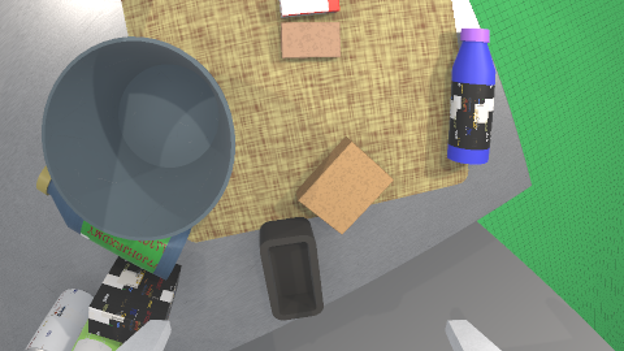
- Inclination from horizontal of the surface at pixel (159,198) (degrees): 79°
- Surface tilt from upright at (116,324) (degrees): 89°
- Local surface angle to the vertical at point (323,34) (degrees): 90°
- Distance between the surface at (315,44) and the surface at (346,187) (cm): 14.1 centimetres
